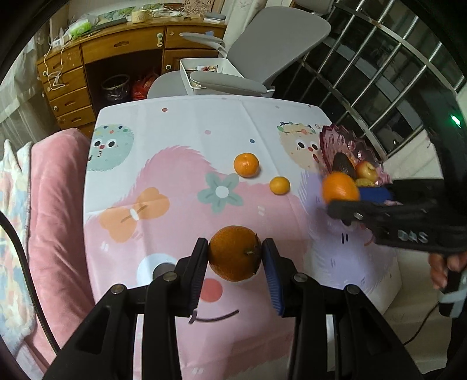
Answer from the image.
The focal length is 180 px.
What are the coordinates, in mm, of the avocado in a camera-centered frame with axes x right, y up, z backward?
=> [227, 71, -321]
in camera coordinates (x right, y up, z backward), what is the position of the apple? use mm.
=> [315, 65, -337]
